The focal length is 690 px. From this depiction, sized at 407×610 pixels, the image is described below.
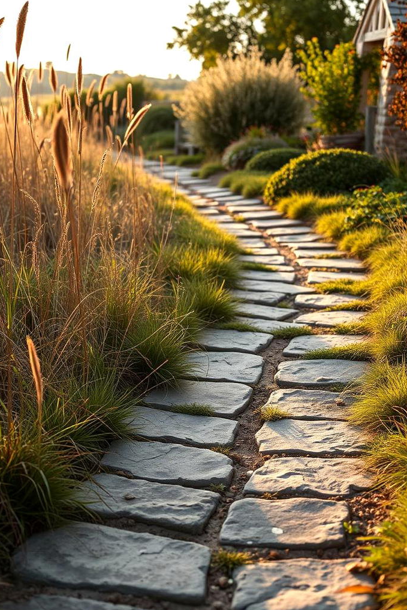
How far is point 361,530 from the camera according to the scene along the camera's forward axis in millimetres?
1979

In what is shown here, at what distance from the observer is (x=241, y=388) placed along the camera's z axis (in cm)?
301

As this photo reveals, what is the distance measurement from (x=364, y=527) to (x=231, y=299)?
2.35m

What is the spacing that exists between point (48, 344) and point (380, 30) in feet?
29.4

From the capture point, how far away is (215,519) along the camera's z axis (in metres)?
2.08

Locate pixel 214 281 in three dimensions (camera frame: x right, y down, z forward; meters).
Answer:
(0.07, -0.14, 4.29)

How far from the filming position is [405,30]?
6.89 m

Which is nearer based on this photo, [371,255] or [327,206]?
[371,255]

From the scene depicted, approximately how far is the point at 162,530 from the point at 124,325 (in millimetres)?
1256

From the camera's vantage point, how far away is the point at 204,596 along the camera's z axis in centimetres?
170

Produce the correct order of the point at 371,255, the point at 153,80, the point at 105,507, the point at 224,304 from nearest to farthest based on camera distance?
the point at 105,507
the point at 224,304
the point at 371,255
the point at 153,80

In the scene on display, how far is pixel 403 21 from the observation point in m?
8.61

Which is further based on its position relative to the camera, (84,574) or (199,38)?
(199,38)

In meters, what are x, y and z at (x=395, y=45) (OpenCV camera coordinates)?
(2.01, -2.71, 7.24)

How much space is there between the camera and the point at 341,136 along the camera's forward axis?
10.3 metres

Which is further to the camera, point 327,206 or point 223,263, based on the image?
point 327,206

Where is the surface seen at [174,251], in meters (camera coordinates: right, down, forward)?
(-0.19, -0.33, 4.34)

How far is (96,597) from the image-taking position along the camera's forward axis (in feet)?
5.50

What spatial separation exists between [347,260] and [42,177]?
235 centimetres

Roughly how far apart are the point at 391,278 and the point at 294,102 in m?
9.05

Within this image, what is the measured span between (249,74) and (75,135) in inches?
306

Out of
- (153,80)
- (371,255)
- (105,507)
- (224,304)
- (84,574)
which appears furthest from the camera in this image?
(153,80)

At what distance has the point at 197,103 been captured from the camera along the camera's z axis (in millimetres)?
12437
